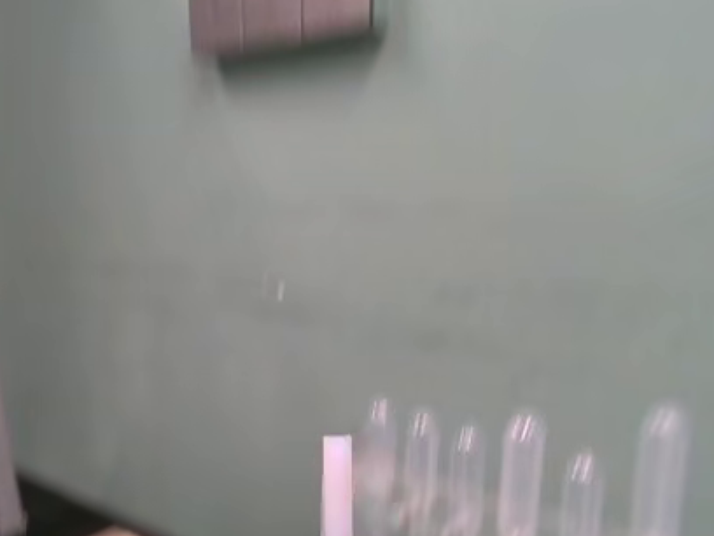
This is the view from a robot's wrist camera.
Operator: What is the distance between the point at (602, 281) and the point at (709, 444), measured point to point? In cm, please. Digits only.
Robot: 17
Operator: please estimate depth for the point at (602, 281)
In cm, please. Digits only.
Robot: 65
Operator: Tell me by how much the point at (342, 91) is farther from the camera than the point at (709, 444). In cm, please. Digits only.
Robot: 17
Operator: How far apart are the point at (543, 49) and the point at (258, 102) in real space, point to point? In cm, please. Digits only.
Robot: 35
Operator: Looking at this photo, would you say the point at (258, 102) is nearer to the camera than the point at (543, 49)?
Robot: No.
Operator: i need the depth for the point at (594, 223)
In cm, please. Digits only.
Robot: 65
